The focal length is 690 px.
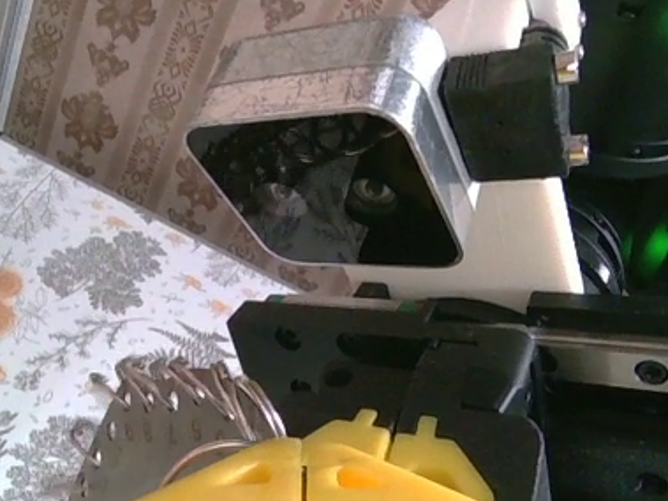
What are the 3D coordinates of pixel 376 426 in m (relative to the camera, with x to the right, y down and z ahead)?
(0.008, 0.033, 0.130)

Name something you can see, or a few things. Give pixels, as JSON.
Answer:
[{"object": "grey perforated metal plate", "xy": [145, 408]}]

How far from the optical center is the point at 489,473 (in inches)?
4.56

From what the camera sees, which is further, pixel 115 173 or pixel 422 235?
pixel 115 173

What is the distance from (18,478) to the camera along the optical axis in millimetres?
415

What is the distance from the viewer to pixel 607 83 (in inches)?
6.85

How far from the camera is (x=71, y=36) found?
683mm

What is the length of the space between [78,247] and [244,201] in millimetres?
516

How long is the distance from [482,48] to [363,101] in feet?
0.083

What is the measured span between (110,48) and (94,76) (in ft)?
0.125

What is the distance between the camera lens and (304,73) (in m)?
0.108

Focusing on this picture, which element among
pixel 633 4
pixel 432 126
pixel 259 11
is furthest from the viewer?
pixel 259 11

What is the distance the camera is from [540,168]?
11.6 centimetres

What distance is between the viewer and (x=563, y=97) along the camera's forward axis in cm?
11.0

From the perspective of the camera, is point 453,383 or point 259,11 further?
point 259,11

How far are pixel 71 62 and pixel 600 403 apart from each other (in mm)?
683

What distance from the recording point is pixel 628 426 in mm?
141

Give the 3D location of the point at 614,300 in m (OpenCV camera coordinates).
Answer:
(0.056, 0.010, 0.143)
